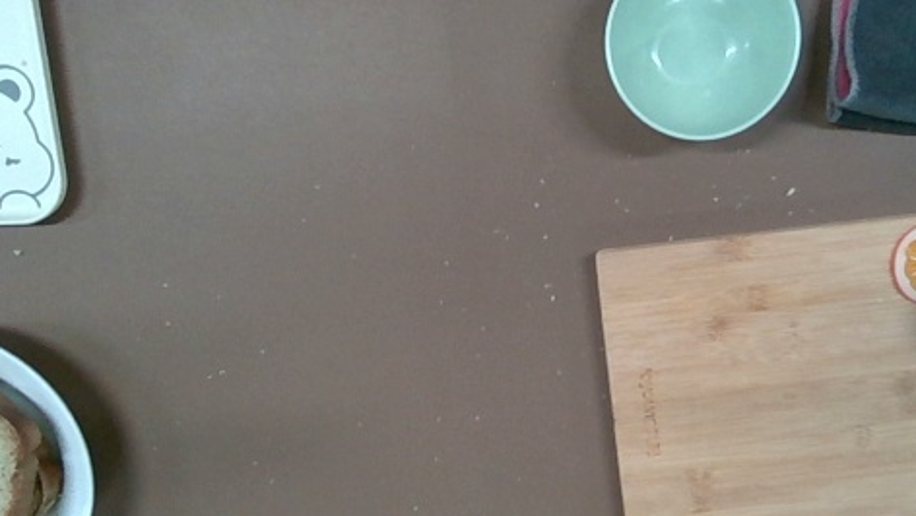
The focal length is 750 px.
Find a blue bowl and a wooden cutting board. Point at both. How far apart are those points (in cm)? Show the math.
Blue bowl: at (703, 22), depth: about 49.5 cm
Wooden cutting board: at (769, 355), depth: about 53.7 cm
Offset in the image plane: about 23.1 cm
Depth offset = 53.7 - 49.5 = 4.2 cm
Distance = sqrt(offset in the image plane^2 + depth offset^2) = sqrt(23.1^2 + 4.2^2) = 23.5 cm
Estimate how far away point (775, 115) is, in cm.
52.0
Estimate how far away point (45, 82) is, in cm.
52.7
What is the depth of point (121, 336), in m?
0.57
